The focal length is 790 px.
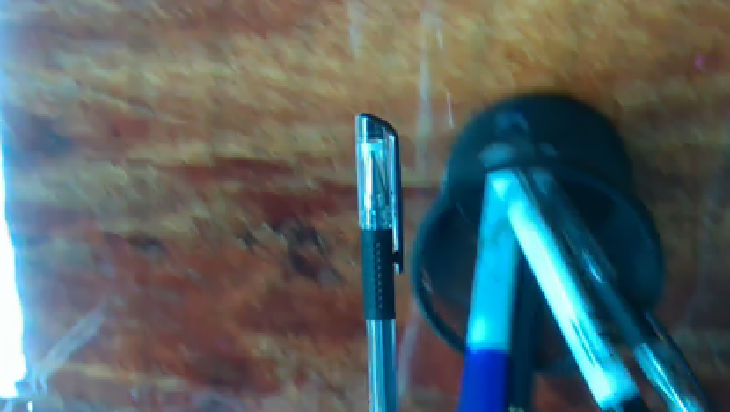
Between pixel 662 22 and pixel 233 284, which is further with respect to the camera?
pixel 233 284

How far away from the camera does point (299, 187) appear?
1.310 ft

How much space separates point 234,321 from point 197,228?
0.059 meters

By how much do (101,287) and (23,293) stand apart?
4.9 cm

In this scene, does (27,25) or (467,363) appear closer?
(467,363)

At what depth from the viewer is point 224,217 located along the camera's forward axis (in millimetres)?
415

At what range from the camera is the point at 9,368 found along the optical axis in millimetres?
489

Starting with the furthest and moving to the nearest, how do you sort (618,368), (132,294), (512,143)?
(132,294) → (512,143) → (618,368)

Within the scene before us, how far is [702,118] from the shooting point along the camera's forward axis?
0.345 m

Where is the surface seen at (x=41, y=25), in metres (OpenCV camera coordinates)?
(-0.155, -0.086, 0.392)

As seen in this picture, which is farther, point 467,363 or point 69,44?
point 69,44

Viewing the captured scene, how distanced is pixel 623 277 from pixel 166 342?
27.4 cm

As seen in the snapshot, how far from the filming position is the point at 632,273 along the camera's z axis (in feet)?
0.934

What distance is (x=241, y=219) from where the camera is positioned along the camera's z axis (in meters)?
0.414

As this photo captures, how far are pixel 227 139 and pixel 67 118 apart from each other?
83mm

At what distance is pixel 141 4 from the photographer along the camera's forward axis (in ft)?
1.236

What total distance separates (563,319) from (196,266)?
218mm

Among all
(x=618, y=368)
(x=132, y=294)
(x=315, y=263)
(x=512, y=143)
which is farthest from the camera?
(x=132, y=294)

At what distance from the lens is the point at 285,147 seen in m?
0.392

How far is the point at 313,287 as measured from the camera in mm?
423

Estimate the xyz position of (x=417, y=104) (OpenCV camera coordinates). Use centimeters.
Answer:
(2.5, -4.7, 36.9)

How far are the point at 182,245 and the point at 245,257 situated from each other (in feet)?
0.115

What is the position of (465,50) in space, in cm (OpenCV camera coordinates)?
(4.5, -6.9, 35.4)
